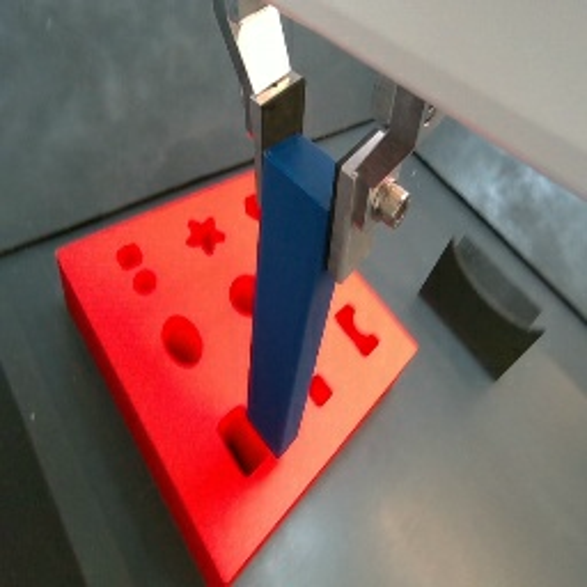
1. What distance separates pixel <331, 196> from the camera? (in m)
0.124 m
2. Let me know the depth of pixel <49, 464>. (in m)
0.253 m
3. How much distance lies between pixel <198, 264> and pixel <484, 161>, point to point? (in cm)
52.8 cm
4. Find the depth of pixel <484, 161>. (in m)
0.606 m
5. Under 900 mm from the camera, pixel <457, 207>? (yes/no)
yes
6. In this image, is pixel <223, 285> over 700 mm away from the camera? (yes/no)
no
